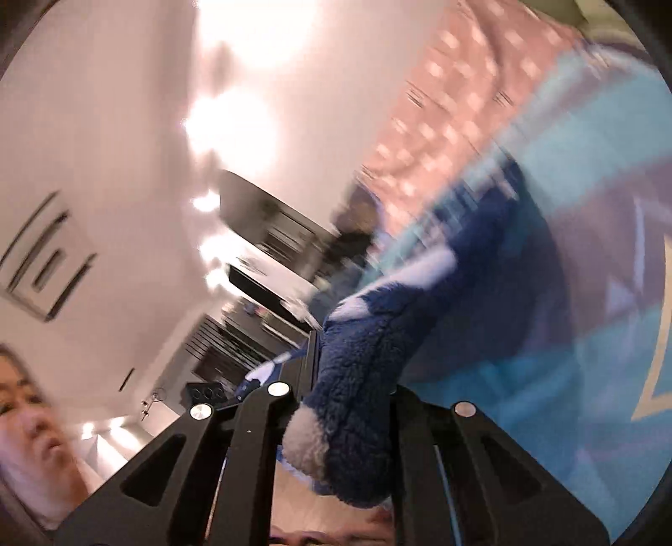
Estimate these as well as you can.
Query: I want the one farther from the camera, the spot at (298, 196) or the spot at (190, 336). Tell me briefly.
Result: The spot at (190, 336) is the more distant one.
Query: Depth check: which is nearer the camera, the spot at (292, 192) or the spot at (390, 240)? Tell me briefly.
Result: The spot at (390, 240) is nearer the lens.
Query: camera to the spot at (161, 220) distance pls
Tell me briefly.
Result: About 2.58 metres.
Query: Quick check: how far is the spot at (161, 220) from the spot at (190, 336)? Tell me briefly.
Result: Approximately 2.74 metres.
Query: Would you say the spot at (334, 246) is behind the spot at (419, 423), depth-wise, from the camera's view? Reply YES or NO.
Result: YES
